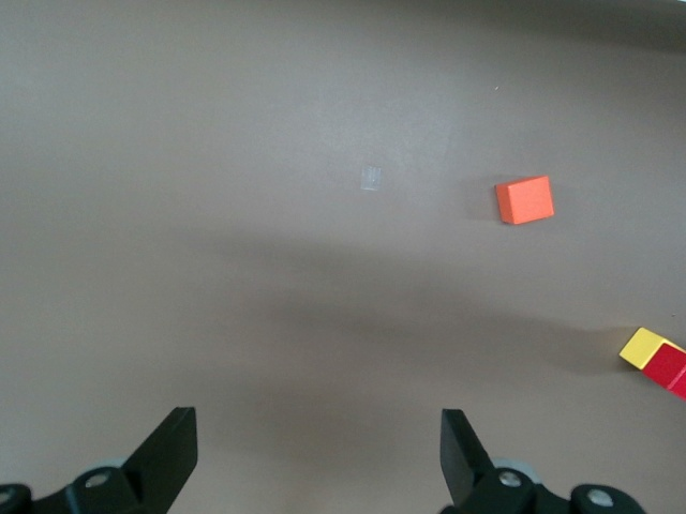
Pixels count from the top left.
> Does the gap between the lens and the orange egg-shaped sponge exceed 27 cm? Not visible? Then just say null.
null
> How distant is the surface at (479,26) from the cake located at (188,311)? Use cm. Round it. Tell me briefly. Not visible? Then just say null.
null
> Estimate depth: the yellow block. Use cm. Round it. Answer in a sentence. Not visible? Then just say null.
The yellow block has a depth from the camera of 55 cm.
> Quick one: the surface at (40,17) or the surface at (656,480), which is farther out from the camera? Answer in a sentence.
In terms of distance to the camera, between the surface at (656,480) and the surface at (40,17) the larger belongs to the surface at (656,480).
